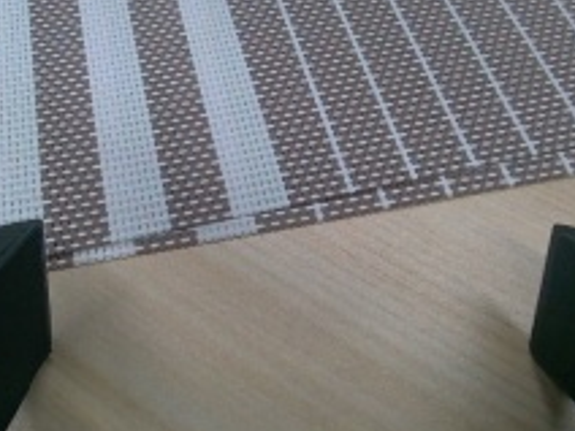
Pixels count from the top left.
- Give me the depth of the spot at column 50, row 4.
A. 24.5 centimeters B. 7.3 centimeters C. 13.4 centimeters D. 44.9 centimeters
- C
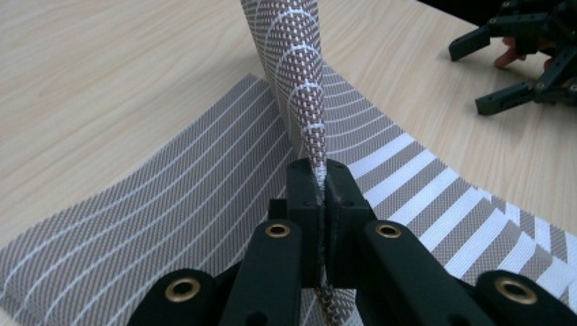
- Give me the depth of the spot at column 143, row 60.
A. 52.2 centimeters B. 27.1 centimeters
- B
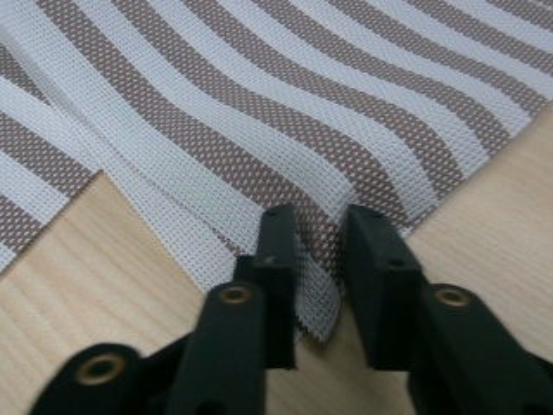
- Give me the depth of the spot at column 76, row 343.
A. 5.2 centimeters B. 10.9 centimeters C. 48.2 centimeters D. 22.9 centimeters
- B
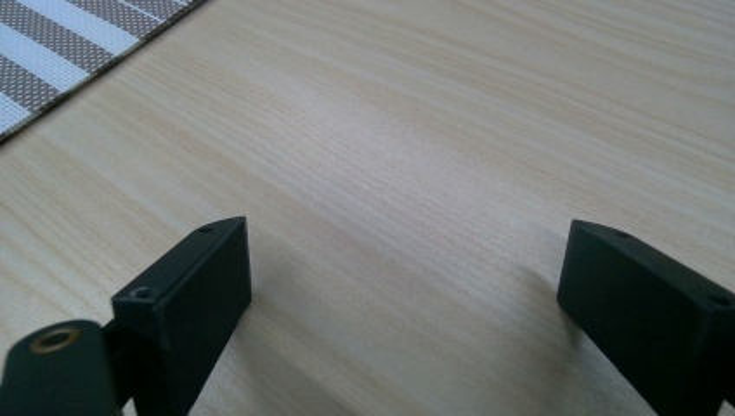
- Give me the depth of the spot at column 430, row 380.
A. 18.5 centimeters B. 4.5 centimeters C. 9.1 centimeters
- C
